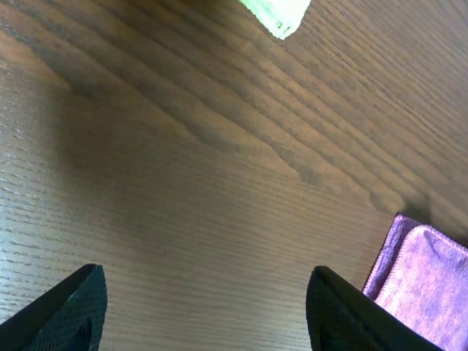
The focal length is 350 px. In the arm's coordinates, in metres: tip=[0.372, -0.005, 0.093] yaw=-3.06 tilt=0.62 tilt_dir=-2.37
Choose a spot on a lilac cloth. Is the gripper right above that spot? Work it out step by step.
Lilac cloth: pixel (462, 298)
Where the gripper would land: (107, 208)
Offset right in the picture ≈ 0.369 m
Offset up in the picture ≈ -0.129 m
Picture right, in the arm's axes = (cos(yaw), sin(yaw)) = (cos(-3.06), sin(-3.06)) = (-0.997, -0.082)
Picture up, in the arm's axes = (-sin(yaw), cos(yaw)) = (0.082, -0.997)
Move = offset right × picture right + offset up × picture up = 0.369 × (-0.997, -0.082) + (-0.129) × (0.082, -0.997) = (-0.378, 0.098) m
Target = tip + move = (0.372, -0.005) + (-0.378, 0.098) = (-0.006, 0.093) m
Length of the move = √((-0.378)² + 0.098²) = 0.390 m
Lined up (within 0.02 m)? 0.390 ≥ 0.02, so no
